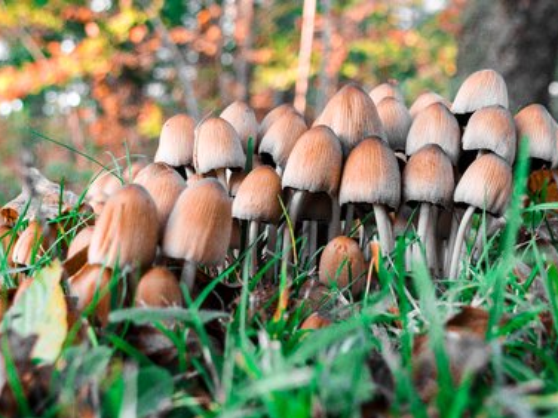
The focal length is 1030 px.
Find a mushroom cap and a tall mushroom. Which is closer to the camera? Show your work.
Mushroom cap: pixel (199, 224), depth ≈ 42.6 cm
Tall mushroom: pixel (481, 196), depth ≈ 49.1 cm
Comparison: 42.6 < 49.1
Answer: mushroom cap
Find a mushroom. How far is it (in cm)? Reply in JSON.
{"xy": [429, 193], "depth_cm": 49.5}
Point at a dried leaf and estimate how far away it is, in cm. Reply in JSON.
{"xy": [42, 313], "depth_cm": 39.4}
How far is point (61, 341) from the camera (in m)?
0.385
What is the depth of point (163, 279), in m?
0.418
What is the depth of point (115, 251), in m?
0.416
